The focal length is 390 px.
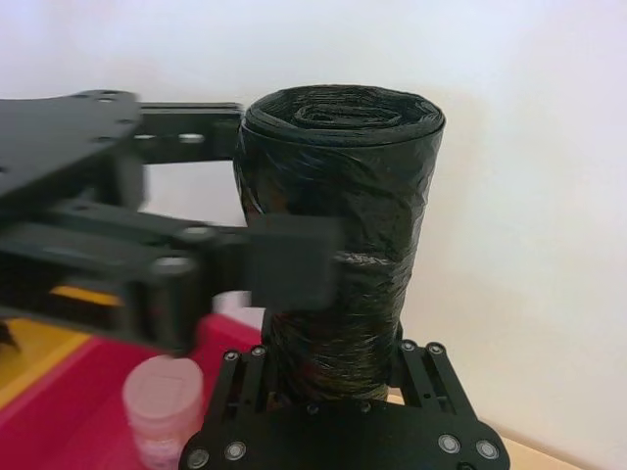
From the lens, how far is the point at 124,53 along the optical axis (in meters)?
0.26

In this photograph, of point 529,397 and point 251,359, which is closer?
point 251,359

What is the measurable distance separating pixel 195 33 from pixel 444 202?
18.1 cm

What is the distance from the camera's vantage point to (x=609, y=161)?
17.7cm

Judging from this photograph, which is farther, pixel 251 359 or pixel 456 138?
pixel 456 138

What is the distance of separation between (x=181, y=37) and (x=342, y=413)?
237mm

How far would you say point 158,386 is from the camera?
25.7 centimetres

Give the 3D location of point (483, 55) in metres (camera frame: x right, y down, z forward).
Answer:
(0.077, -0.083, 0.175)

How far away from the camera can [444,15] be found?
17.4 cm

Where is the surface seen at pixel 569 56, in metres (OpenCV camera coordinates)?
(0.108, -0.076, 0.162)

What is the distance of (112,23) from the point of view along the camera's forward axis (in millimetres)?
255

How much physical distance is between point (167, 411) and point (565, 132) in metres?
0.27

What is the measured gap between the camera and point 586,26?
15.6cm

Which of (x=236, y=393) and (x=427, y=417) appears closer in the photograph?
(x=427, y=417)

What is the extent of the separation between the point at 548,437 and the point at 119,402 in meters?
0.33

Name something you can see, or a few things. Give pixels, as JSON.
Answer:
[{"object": "bag", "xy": [377, 211]}]

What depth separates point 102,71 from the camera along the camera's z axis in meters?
0.28

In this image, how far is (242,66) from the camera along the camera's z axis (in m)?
0.23
